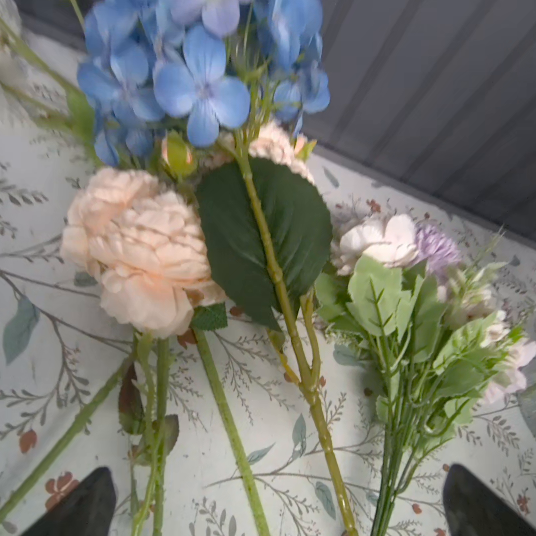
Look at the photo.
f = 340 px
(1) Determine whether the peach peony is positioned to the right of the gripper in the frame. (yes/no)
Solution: no
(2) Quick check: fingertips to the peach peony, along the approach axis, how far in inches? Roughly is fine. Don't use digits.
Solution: three inches
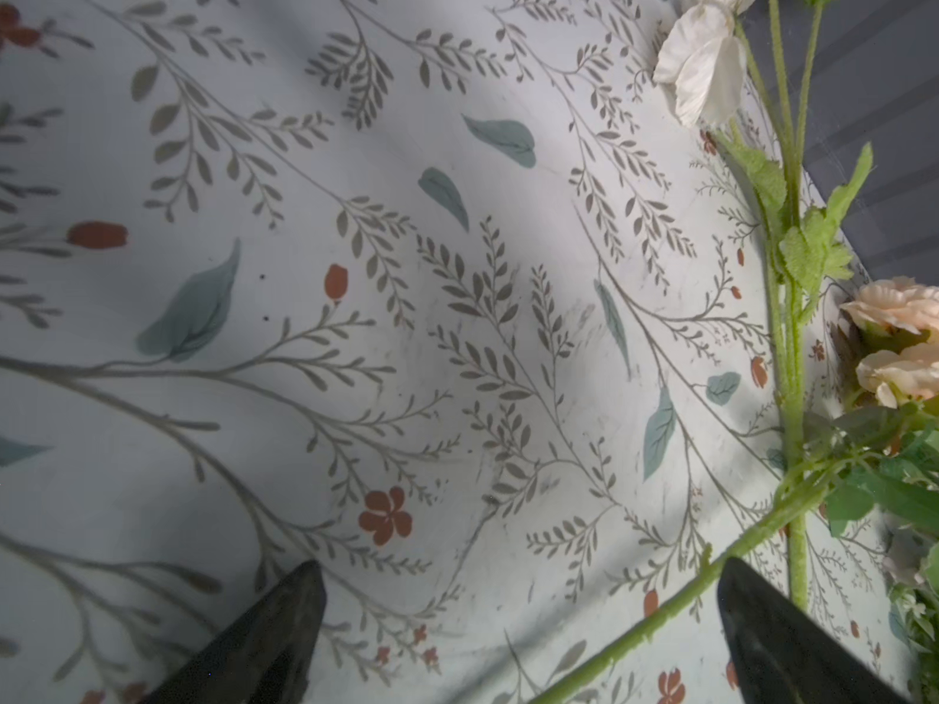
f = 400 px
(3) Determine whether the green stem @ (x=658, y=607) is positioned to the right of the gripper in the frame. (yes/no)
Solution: yes
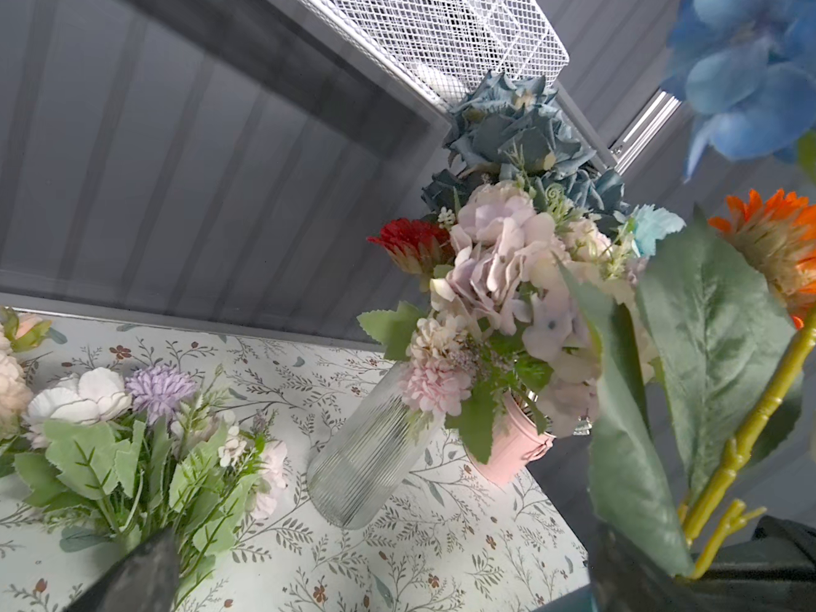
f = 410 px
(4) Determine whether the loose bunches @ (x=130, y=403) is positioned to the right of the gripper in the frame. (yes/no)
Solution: no
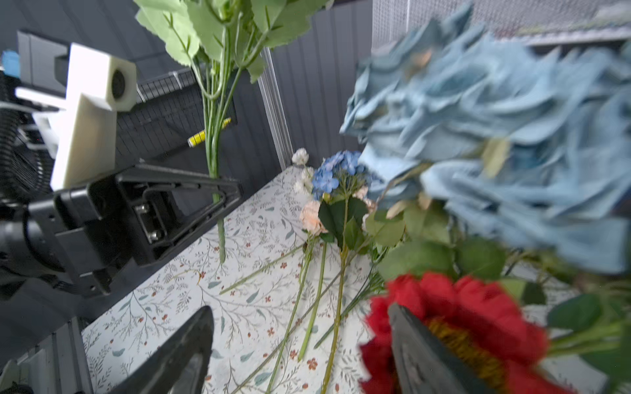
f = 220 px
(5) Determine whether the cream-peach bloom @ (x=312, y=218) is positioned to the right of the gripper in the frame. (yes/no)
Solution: yes
